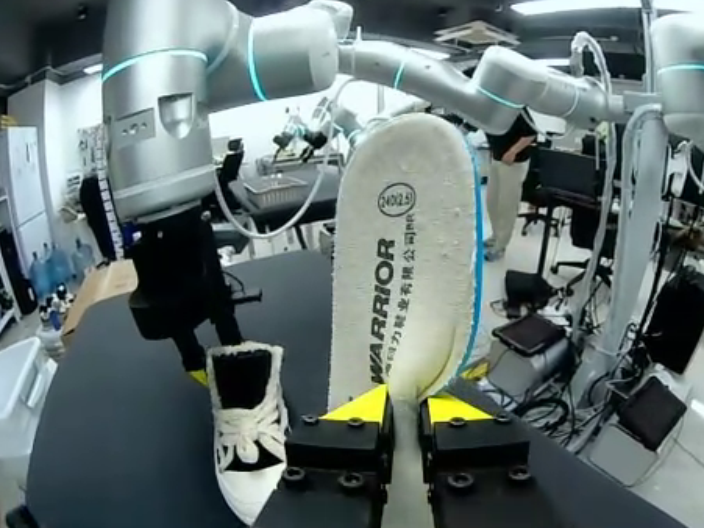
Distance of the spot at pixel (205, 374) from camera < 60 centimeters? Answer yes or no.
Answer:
Yes
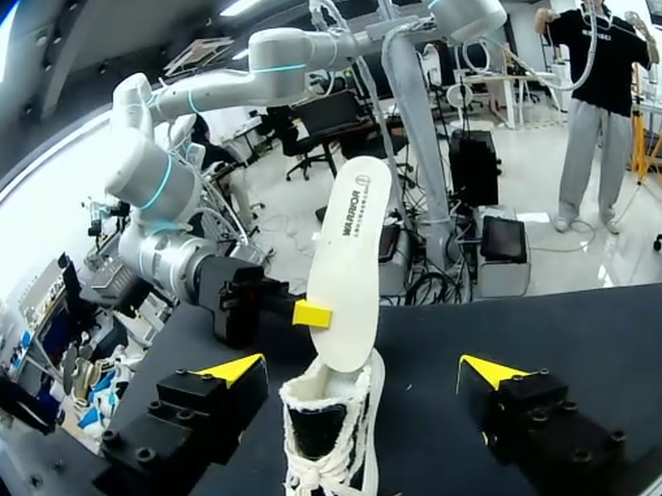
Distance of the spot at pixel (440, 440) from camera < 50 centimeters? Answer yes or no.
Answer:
Yes
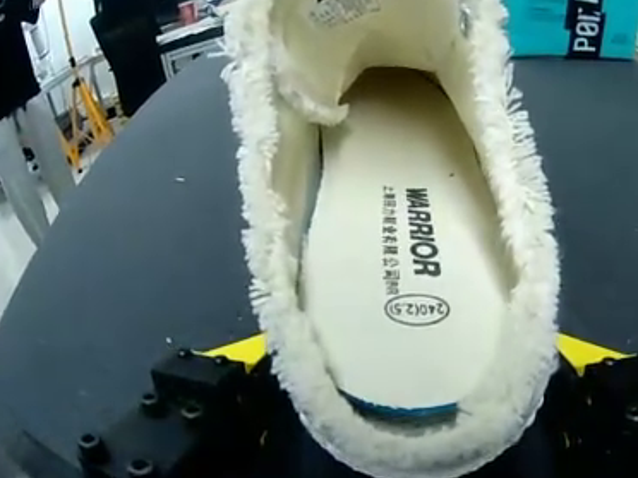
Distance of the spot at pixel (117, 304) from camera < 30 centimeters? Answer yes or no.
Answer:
Yes
